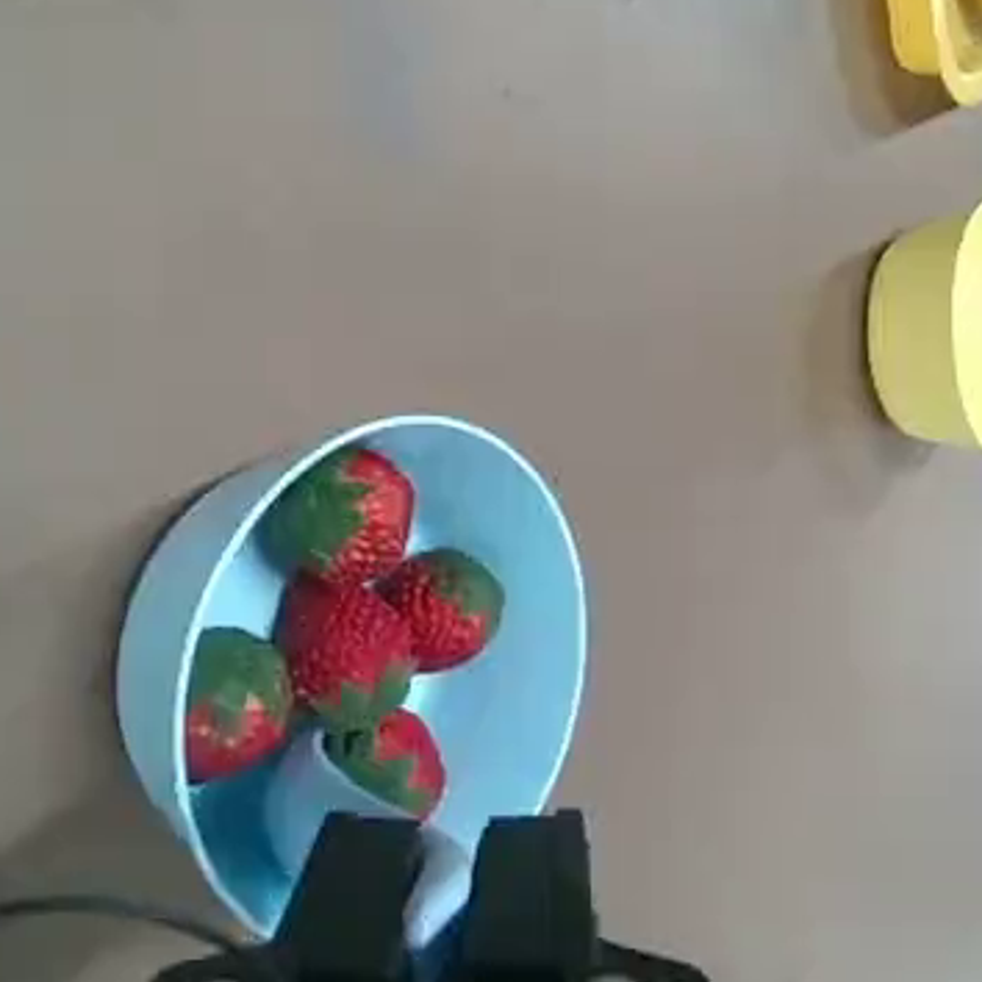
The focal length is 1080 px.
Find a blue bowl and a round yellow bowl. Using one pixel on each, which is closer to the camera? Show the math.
Blue bowl: pixel (497, 711), depth ≈ 28.5 cm
Round yellow bowl: pixel (952, 328), depth ≈ 45.4 cm
Compare the depths: 28.5 < 45.4
Answer: blue bowl
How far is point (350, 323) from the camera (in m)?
0.280
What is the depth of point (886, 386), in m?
0.493
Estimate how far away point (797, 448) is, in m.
0.457
